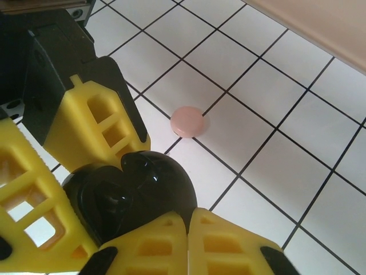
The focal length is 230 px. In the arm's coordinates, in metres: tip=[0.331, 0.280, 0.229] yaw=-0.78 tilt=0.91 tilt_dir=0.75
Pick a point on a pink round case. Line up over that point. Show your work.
Pink round case: at (187, 121)
Where the gripper would land: (178, 239)
Offset right in the picture ≈ 0.013 m
Offset up in the picture ≈ 0.158 m
Picture right, in the arm's axes = (cos(yaw), sin(yaw)) = (cos(-0.78), sin(-0.78)) = (0.711, -0.703)
Picture up, in the arm's axes = (-sin(yaw), cos(yaw)) = (0.703, 0.711)
Move = offset right × picture right + offset up × picture up = 0.013 × (0.711, -0.703) + 0.158 × (0.703, 0.711) = (0.120, 0.103) m
Goal = tip + move = (0.331, 0.280) + (0.120, 0.103) = (0.451, 0.383) m
Length of the move = √(0.120² + 0.103²) = 0.158 m
Lined up to begin with (within 0.02 m)? 0.158 ≥ 0.02, so no
